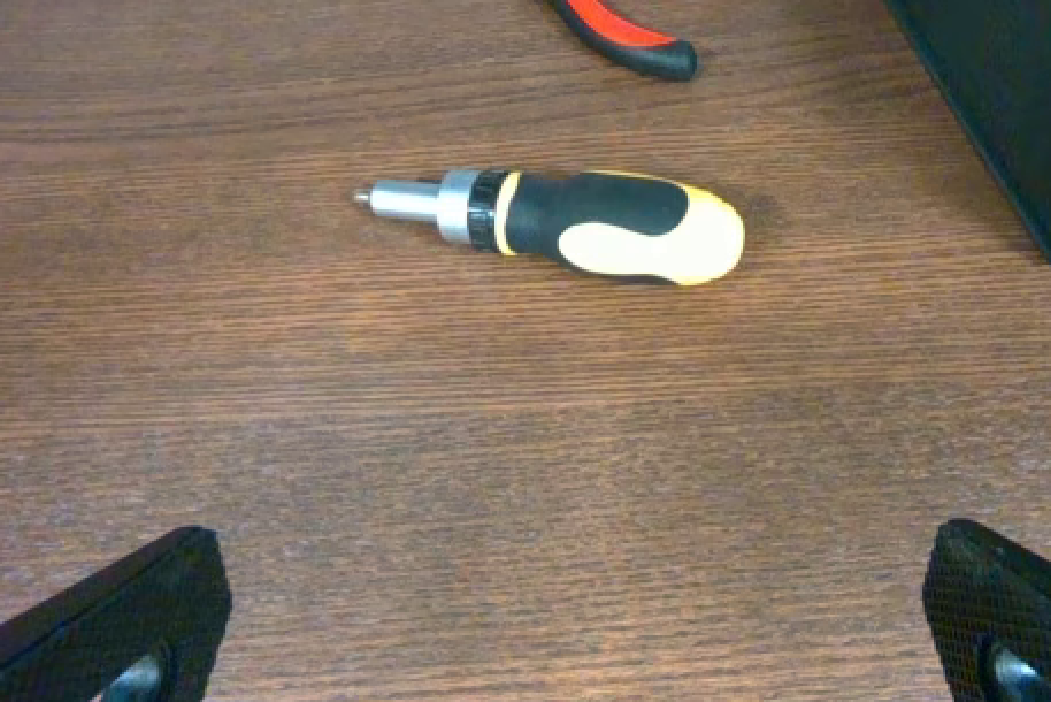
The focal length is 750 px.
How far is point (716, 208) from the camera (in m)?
0.20
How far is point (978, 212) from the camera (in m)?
0.23
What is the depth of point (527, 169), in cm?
24.5
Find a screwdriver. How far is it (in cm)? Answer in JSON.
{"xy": [628, 226], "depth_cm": 19.7}
